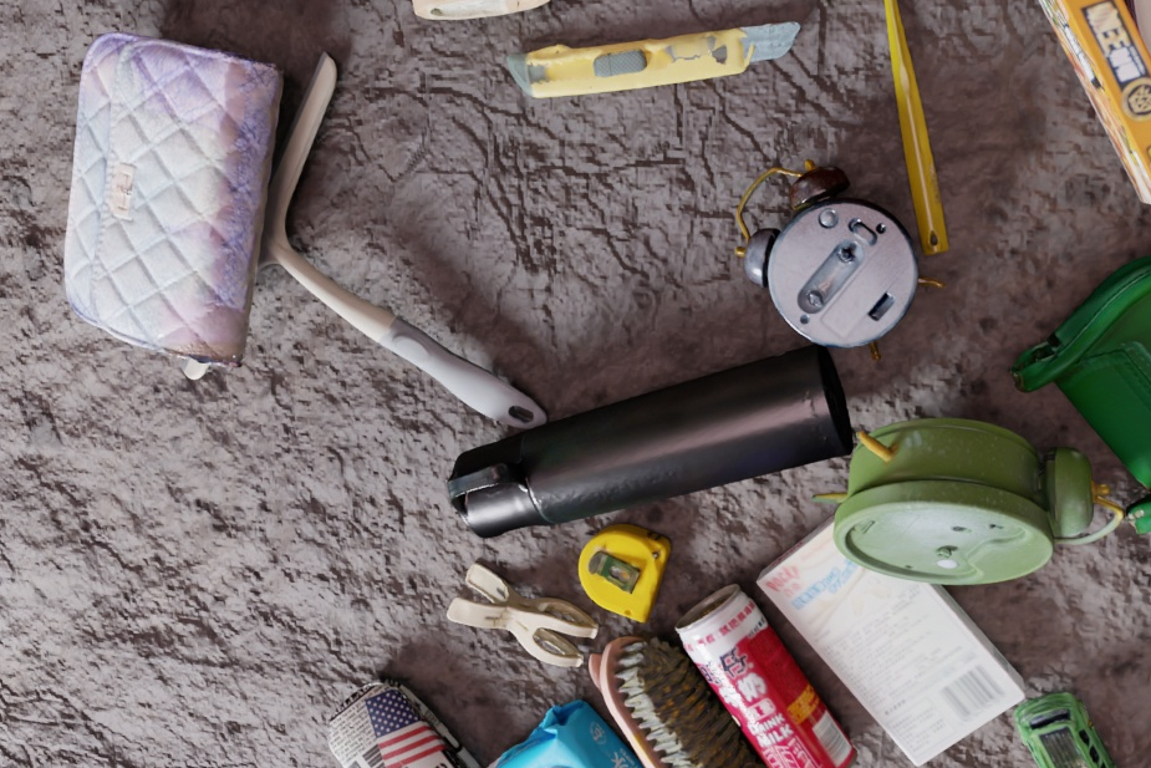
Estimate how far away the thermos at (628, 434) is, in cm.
68.9
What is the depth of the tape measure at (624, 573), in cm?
74.4
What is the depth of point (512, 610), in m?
0.746
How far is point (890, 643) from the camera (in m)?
0.695
